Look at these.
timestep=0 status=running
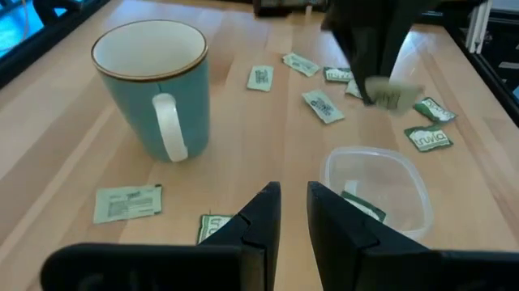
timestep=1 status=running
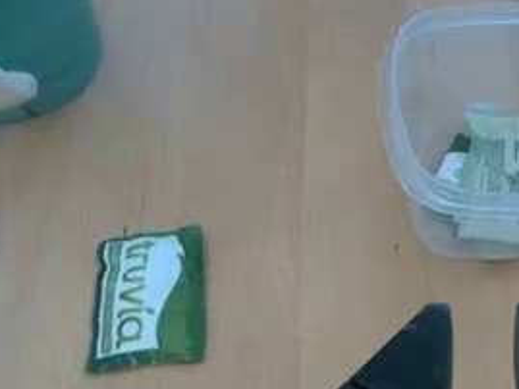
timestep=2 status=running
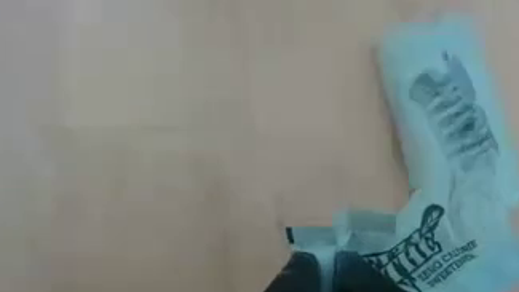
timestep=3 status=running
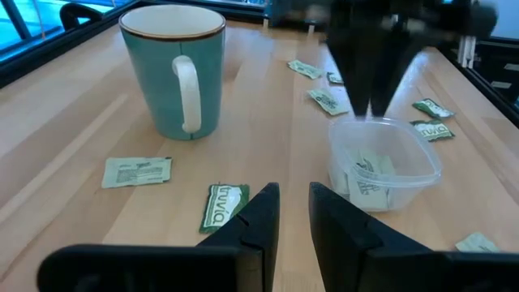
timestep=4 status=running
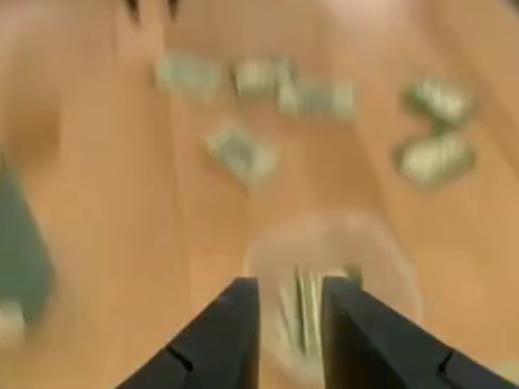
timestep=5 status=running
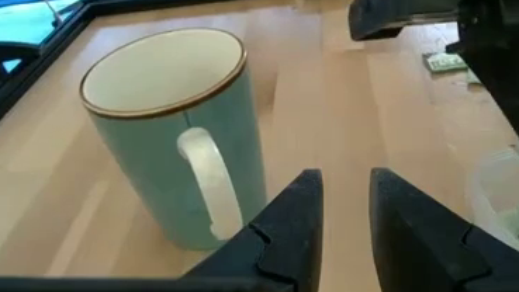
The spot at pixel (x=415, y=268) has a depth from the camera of 8 centimeters.
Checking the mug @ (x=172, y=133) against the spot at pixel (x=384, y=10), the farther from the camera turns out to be the mug @ (x=172, y=133).
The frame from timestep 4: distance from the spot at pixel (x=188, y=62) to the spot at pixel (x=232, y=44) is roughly 5 centimeters
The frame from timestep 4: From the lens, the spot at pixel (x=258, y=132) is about 45 centimeters away.
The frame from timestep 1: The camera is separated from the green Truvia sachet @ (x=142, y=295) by 23 centimeters.
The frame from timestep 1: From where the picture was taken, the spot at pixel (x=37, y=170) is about 27 centimeters away.
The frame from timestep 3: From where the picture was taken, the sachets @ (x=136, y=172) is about 25 centimeters away.
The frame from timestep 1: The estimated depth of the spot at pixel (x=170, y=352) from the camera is 22 centimeters.
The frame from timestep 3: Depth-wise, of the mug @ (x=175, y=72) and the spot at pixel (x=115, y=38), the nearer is the mug @ (x=175, y=72).
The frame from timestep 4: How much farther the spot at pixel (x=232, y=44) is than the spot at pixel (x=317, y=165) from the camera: 10 centimeters.
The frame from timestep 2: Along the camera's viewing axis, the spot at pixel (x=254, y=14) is 15 centimeters out.
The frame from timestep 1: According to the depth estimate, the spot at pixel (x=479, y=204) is 18 centimeters from the camera.
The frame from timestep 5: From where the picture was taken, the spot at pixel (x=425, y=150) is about 34 centimeters away.
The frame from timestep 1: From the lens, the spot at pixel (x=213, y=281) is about 23 centimeters away.
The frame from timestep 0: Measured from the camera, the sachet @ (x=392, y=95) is 20 centimeters away.
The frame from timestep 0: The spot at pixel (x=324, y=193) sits 9 centimeters from the camera.
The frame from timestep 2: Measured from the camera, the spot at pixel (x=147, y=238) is 14 centimeters away.
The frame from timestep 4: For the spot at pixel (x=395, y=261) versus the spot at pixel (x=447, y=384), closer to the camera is the spot at pixel (x=447, y=384).
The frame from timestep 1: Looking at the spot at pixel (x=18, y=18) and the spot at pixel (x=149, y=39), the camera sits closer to the spot at pixel (x=18, y=18).
